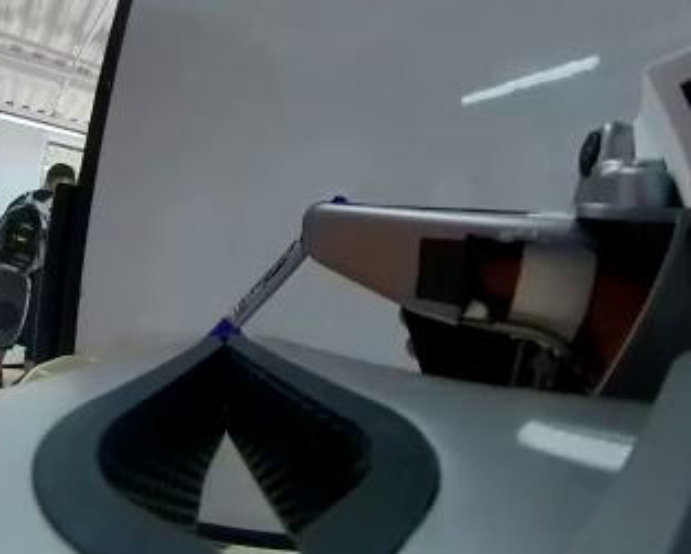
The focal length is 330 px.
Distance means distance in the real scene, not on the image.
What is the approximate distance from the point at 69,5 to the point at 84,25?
0.258 m

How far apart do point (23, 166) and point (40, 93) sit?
857 millimetres

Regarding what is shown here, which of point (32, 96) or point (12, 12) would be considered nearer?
point (12, 12)

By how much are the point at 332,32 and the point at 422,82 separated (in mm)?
103

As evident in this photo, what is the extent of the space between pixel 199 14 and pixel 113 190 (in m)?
0.218

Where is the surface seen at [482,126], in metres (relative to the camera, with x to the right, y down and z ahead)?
(0.138, -0.133, 0.309)

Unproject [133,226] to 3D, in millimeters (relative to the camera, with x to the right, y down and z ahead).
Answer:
(-188, -39, 257)

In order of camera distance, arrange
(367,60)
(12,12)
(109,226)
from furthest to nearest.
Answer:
(12,12) > (367,60) > (109,226)

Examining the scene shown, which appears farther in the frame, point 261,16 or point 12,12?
point 12,12

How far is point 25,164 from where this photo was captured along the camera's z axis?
227.9cm

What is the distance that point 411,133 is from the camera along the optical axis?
0.297m

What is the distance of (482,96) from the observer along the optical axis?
30.9cm

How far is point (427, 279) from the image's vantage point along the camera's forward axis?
11.3 centimetres

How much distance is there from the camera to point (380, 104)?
0.291 m

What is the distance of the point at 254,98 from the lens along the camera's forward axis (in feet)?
0.890

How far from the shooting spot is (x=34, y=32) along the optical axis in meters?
1.437

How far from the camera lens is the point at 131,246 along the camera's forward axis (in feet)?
0.846
